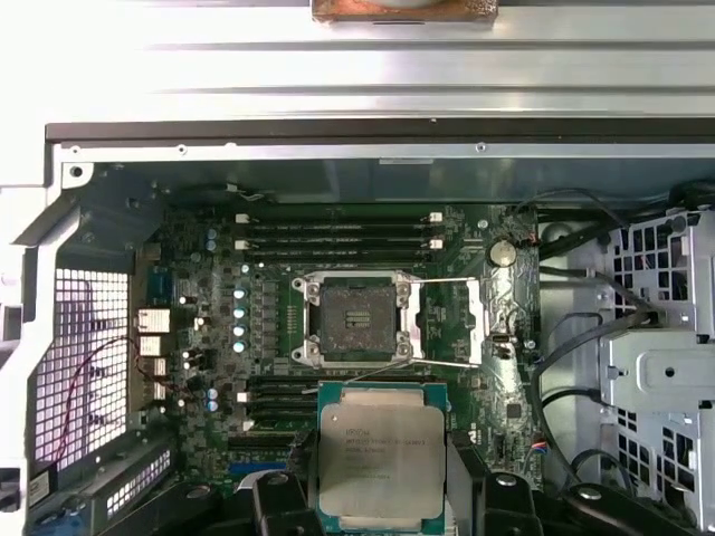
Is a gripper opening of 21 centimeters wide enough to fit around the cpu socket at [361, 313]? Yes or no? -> yes
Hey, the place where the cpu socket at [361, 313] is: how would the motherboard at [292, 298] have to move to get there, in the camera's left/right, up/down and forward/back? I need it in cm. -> 5.4 centimeters to the right, 1.1 centimeters down, 0.3 centimeters back
